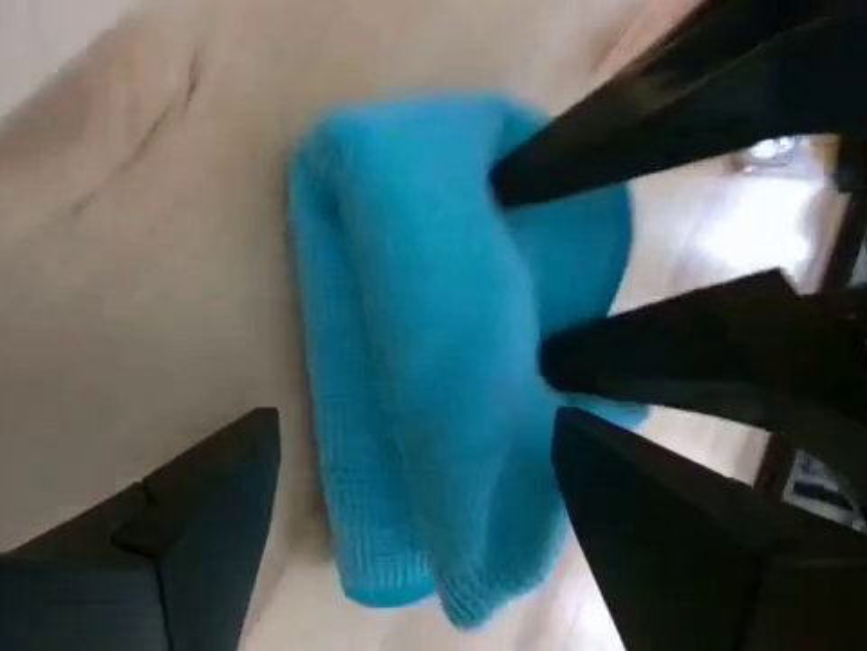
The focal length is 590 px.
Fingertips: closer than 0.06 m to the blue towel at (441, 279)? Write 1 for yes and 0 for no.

1

